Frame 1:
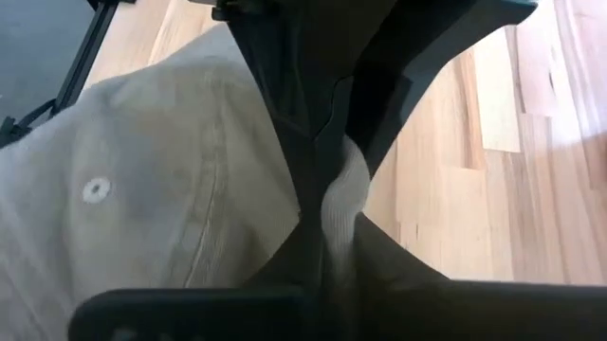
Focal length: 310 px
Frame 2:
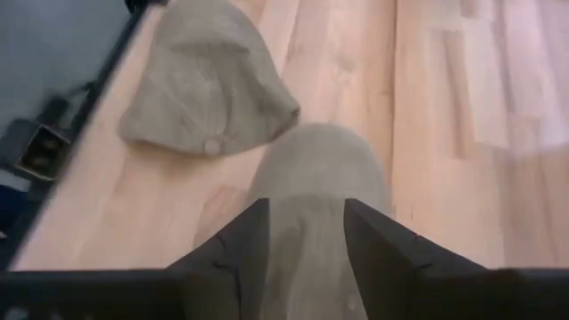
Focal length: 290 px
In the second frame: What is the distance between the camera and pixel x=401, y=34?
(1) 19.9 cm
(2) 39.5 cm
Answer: (2) 39.5 cm
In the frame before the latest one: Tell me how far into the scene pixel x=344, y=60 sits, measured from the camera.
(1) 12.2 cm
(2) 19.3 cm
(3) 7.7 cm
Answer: (3) 7.7 cm
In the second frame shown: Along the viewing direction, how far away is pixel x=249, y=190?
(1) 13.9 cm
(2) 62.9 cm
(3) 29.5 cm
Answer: (3) 29.5 cm
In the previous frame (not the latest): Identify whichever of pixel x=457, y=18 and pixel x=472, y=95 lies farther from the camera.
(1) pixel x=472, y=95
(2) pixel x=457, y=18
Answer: (1) pixel x=472, y=95
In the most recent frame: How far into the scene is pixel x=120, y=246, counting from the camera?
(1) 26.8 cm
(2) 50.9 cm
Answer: (1) 26.8 cm
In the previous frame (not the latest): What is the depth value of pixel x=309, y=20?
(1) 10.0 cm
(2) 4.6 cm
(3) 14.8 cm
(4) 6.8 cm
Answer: (4) 6.8 cm
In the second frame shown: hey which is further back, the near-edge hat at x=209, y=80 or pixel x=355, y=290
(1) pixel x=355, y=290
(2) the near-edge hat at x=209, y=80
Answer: (2) the near-edge hat at x=209, y=80
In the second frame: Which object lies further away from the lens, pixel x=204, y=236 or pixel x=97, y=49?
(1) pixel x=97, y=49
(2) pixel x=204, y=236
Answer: (1) pixel x=97, y=49
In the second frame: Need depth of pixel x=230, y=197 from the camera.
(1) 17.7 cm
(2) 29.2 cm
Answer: (2) 29.2 cm
